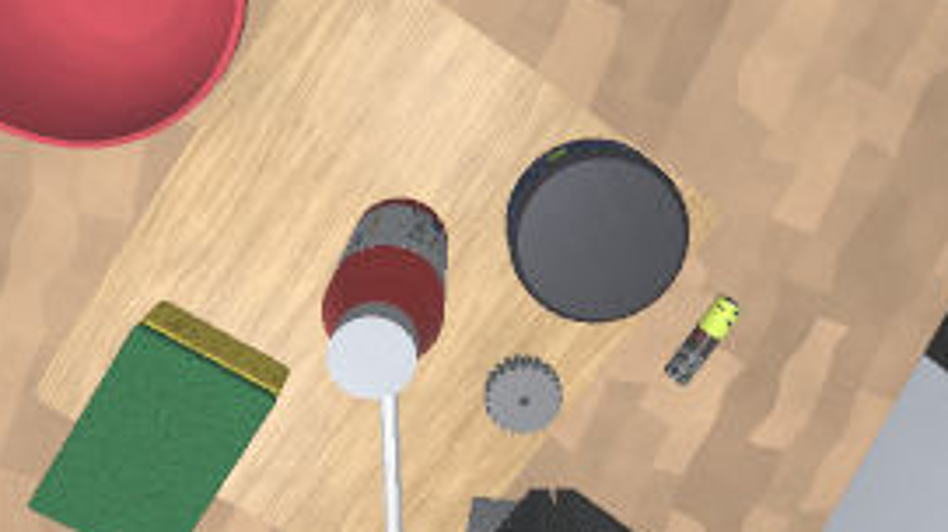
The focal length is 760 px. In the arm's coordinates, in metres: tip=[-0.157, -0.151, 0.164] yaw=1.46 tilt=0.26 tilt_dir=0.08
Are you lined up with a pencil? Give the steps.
Pencil: at (393, 484)
Going straight down, the gripper lands at: (492, 185)
Offset right in the image ≈ -0.052 m
Offset up in the image ≈ -0.161 m
Image right, in the arm's axes = (cos(yaw), sin(yaw)) = (cos(1.46), sin(1.46)) = (0.111, 0.994)
Image up, in the arm's axes = (-sin(yaw), cos(yaw)) = (-0.994, 0.111)
Move = offset right × image right + offset up × image up = -0.052 × (0.111, 0.994) + (-0.161) × (-0.994, 0.111) = (0.154, -0.070) m
Target = tip + move = (-0.157, -0.151) + (0.154, -0.070) = (-0.003, -0.221) m
Distance to move = √(0.154² + (-0.070)²) = 0.169 m
Lined up (within 0.02 m)? 0.169 ≥ 0.02, so no
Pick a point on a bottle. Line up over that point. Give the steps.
Bottle: at (386, 299)
Going straight down, the gripper lands at: (492, 185)
Offset right in the image ≈ -0.042 m
Offset up in the image ≈ -0.016 m
Image right, in the arm's axes = (cos(yaw), sin(yaw)) = (cos(1.46), sin(1.46)) = (0.111, 0.994)
Image up, in the arm's axes = (-sin(yaw), cos(yaw)) = (-0.994, 0.111)
Move = offset right × image right + offset up × image up = -0.042 × (0.111, 0.994) + (-0.016) × (-0.994, 0.111) = (0.011, -0.044) m
Target = tip + move = (-0.157, -0.151) + (0.011, -0.044) = (-0.146, -0.195) m
Distance to move = √(0.011² + (-0.044)²) = 0.045 m
Lined up before moving (within 0.02 m)? 0.045 ≥ 0.02, so no
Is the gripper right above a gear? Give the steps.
Gear: at (522, 393)
Going straight down, the gripper lands at: (492, 185)
Offset right in the image ≈ 0.016 m
Offset up in the image ≈ -0.106 m
Image right, in the arm's axes = (cos(yaw), sin(yaw)) = (cos(1.46), sin(1.46)) = (0.111, 0.994)
Image up, in the arm's axes = (-sin(yaw), cos(yaw)) = (-0.994, 0.111)
Move = offset right × image right + offset up × image up = 0.016 × (0.111, 0.994) + (-0.106) × (-0.994, 0.111) = (0.107, 0.004) m
Target = tip + move = (-0.157, -0.151) + (0.107, 0.004) = (-0.050, -0.147) m
Distance to move = √(0.107² + 0.004²) = 0.107 m
Lined up (within 0.02 m)? 0.107 ≥ 0.02, so no
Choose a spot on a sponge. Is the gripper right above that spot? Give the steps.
Sponge: at (159, 435)
Going straight down, the gripper lands at: (492, 185)
Offset right in the image ≈ -0.157 m
Offset up in the image ≈ -0.113 m
Image right, in the arm's axes = (cos(yaw), sin(yaw)) = (cos(1.46), sin(1.46)) = (0.111, 0.994)
Image up, in the arm's axes = (-sin(yaw), cos(yaw)) = (-0.994, 0.111)
Move = offset right × image right + offset up × image up = -0.157 × (0.111, 0.994) + (-0.113) × (-0.994, 0.111) = (0.095, -0.169) m
Target = tip + move = (-0.157, -0.151) + (0.095, -0.169) = (-0.062, -0.320) m
Distance to move = √(0.095² + (-0.169)²) = 0.194 m
Lined up (within 0.02 m)? 0.194 ≥ 0.02, so no
